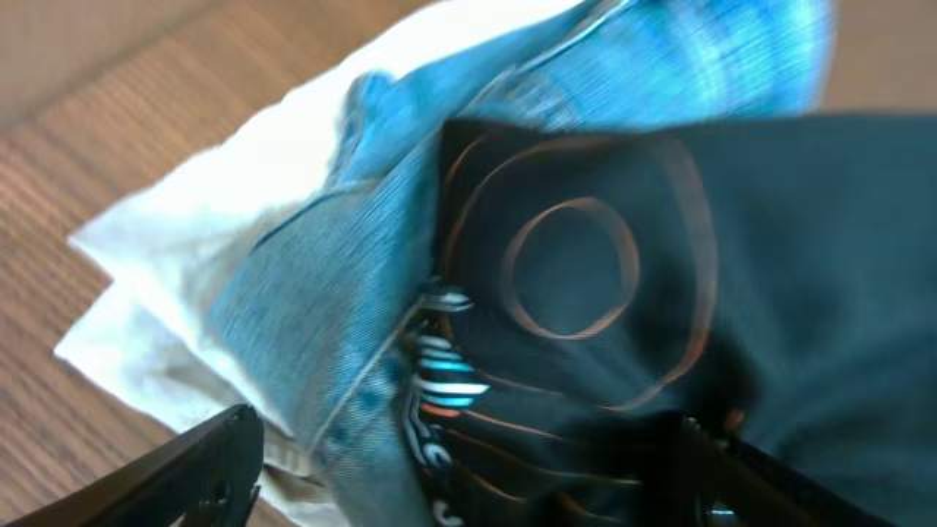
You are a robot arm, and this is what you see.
Question: Are you pointing at the white cloth at pixel (x=191, y=251) closely enough that the miss is under 2 inches? Answer yes or no.
Answer: no

Question: Is the black shirt at pixel (x=587, y=278) located on the left relative to the gripper in this image? Answer yes or no.
Answer: no

Question: Along the direction of approach, how far does the white cloth at pixel (x=191, y=251) lie ahead of the tips?
Answer: 2.9 inches

